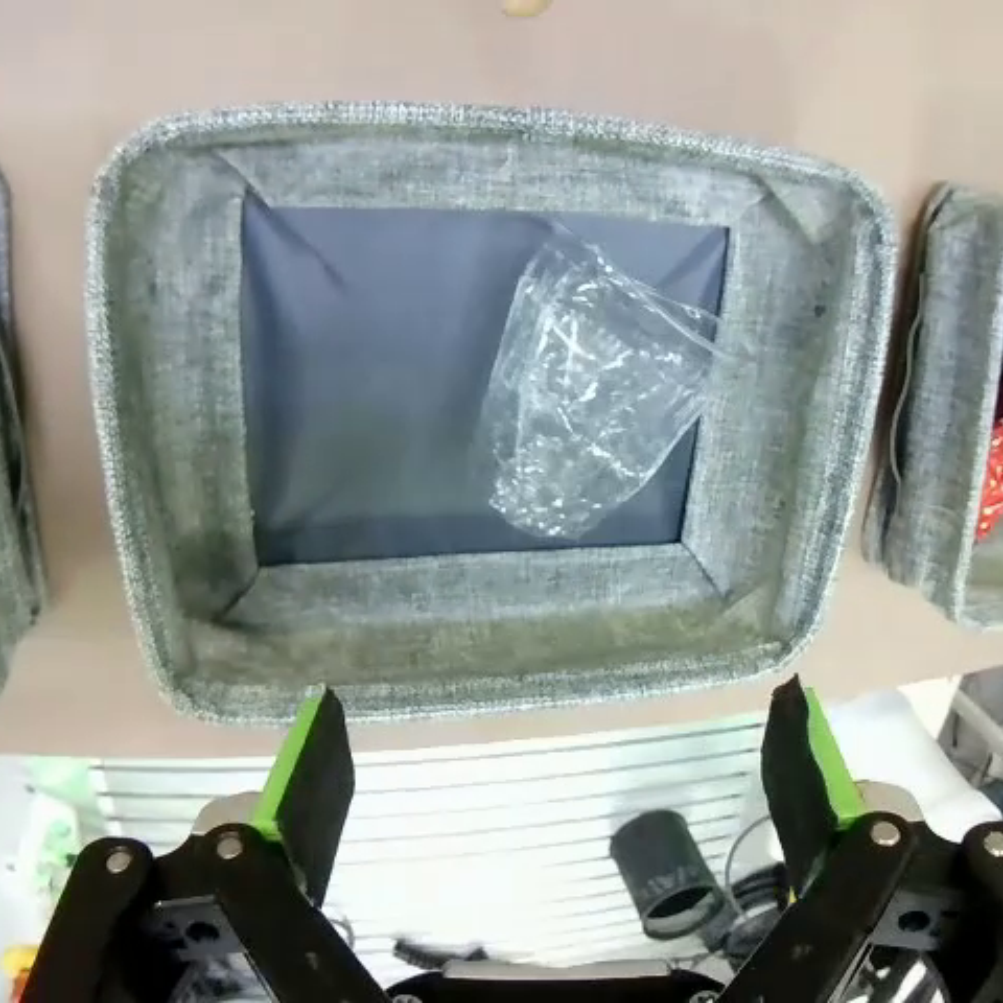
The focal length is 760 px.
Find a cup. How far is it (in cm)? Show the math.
Pixel: (594, 381)
Edge pixels: (498, 511), (647, 286)
Size in the image = √((647 − 498)² + (511 − 286)²) = 270 px
Real size ≈ 12.1 cm
Distance = focal length × real size / size in the image = 760 × 12.1 / 270 = 34.1 cm
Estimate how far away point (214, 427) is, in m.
0.297
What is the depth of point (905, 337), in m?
0.354
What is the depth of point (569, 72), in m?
0.277
